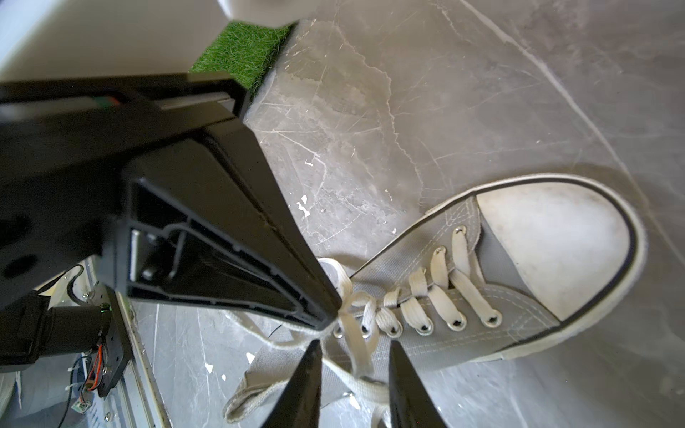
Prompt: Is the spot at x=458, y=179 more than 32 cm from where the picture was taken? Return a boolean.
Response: False

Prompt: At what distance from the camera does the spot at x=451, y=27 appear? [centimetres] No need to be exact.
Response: 23

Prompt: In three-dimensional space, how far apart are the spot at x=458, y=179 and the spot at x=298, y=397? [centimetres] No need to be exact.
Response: 17

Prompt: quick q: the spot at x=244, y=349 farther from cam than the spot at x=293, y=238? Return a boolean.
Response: True

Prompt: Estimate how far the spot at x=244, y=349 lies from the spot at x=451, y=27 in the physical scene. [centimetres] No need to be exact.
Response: 36

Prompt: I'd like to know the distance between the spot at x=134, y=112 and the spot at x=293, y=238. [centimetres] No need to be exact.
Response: 6

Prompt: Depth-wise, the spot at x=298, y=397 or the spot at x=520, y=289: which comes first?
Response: spot at x=298, y=397

